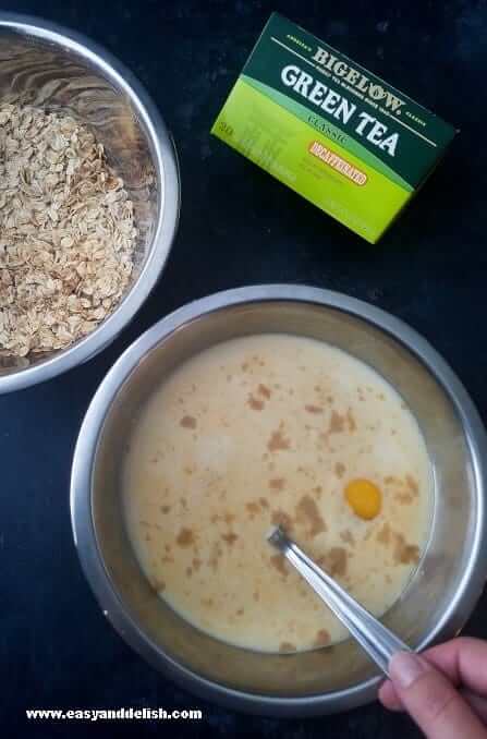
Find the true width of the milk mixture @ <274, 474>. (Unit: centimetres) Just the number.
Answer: 19.7
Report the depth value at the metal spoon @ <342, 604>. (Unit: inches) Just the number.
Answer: 28.5
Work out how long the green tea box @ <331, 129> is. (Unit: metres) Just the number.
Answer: 0.131
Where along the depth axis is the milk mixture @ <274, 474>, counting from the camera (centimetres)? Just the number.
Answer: 78.4
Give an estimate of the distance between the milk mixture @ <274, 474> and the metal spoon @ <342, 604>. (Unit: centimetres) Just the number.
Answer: 10.1
